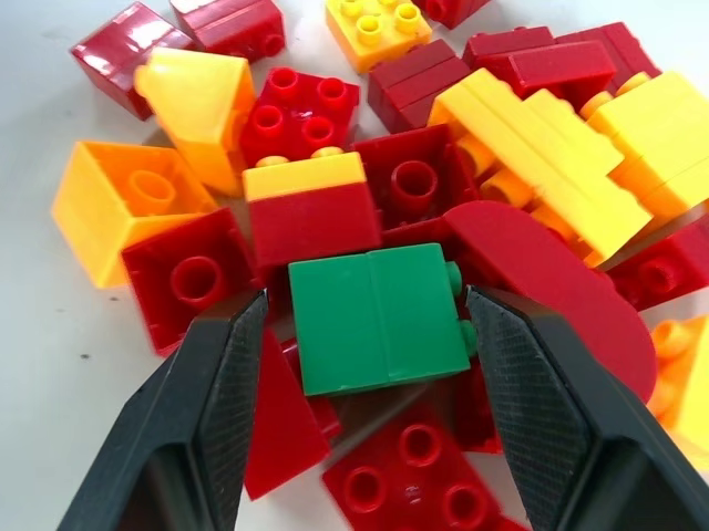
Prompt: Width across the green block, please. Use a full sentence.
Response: Width-wise, the green block comes in at 3.6cm.

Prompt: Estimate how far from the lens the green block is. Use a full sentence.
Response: From the viewpoint of this photo, the green block is 9.6cm away.

